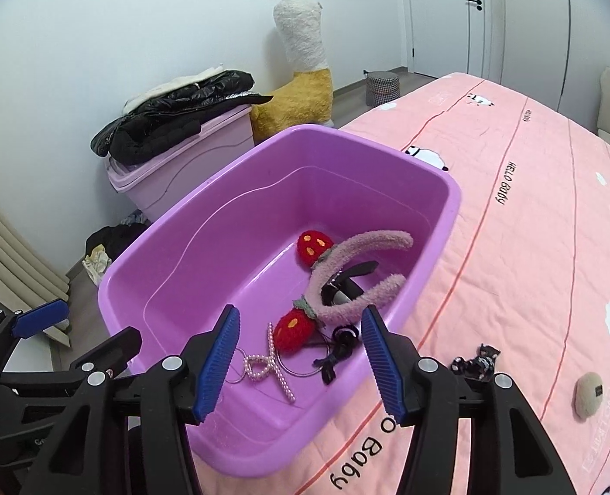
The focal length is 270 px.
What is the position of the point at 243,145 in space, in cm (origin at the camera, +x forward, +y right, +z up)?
(115.5, -28.1, 47.1)

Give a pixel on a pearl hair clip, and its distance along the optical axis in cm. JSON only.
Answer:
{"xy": [272, 367], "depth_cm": 31.7}

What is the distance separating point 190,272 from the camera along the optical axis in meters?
0.322

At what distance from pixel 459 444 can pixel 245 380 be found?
308mm

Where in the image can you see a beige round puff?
(589, 393)

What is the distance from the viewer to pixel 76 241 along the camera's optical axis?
1.164 metres

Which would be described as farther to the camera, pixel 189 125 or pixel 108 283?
pixel 189 125

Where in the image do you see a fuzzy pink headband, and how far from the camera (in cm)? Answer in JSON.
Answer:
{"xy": [368, 240], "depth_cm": 36.8}

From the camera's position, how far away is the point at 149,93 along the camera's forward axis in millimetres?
910

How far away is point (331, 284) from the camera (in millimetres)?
347

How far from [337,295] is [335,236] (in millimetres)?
128

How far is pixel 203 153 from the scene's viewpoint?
101.4cm

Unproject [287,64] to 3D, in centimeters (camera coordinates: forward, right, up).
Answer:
(156.6, -11.8, 128.6)

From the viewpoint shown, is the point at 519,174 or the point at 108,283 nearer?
the point at 108,283

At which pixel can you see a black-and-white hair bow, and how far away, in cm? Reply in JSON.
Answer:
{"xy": [475, 360], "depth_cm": 27.6}

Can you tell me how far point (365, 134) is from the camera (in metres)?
0.657

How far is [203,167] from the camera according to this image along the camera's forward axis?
1053mm

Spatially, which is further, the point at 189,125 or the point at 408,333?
the point at 189,125

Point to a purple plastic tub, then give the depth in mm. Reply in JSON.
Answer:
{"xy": [168, 258], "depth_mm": 287}

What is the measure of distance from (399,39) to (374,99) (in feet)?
4.222

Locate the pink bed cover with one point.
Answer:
[539, 214]

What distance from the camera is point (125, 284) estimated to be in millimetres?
243

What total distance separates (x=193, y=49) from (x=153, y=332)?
1.521m
